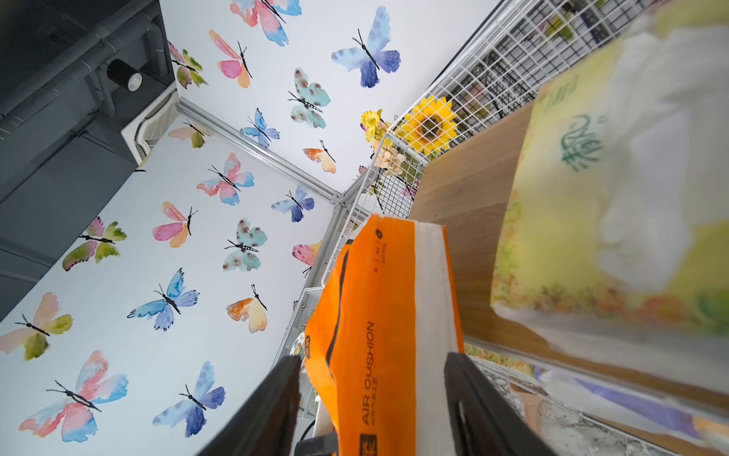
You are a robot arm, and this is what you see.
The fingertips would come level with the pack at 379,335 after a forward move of 0.02 metres.
